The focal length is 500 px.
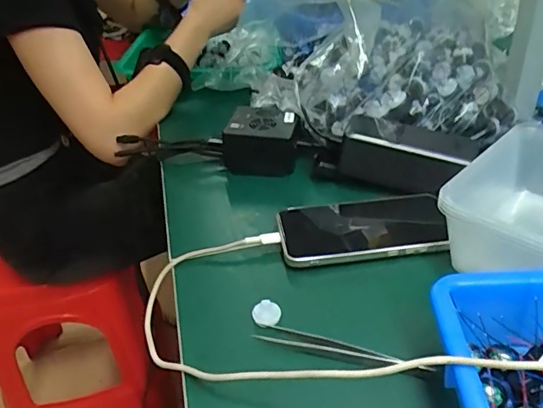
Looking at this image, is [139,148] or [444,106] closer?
[444,106]

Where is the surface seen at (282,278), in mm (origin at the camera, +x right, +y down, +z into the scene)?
(10, 63, 426)

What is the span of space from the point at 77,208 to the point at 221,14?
0.36 m

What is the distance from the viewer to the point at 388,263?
0.43 meters

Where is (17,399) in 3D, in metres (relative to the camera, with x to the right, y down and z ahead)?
(-0.515, 0.396, 1.027)

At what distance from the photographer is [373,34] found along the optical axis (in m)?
0.61

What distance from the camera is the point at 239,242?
0.45 metres

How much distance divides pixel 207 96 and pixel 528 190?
0.44m

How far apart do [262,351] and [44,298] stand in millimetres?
670

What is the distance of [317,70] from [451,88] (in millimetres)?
152

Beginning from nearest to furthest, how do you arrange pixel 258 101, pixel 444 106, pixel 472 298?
pixel 472 298
pixel 444 106
pixel 258 101

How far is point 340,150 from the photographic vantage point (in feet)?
1.74

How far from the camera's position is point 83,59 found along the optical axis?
585mm

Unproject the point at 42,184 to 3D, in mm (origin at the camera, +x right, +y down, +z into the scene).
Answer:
(-336, -29, 742)

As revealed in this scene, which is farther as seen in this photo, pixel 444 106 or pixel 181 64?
pixel 181 64

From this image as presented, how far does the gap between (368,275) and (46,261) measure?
61.1 centimetres

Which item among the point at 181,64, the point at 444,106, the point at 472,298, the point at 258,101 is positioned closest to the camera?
the point at 472,298

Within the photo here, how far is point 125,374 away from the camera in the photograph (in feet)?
3.20

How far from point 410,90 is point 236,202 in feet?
0.72

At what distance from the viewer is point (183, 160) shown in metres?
0.59

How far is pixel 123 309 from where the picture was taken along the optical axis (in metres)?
0.93

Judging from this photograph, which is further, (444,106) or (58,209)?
(58,209)

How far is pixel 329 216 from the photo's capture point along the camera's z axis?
2.184 ft
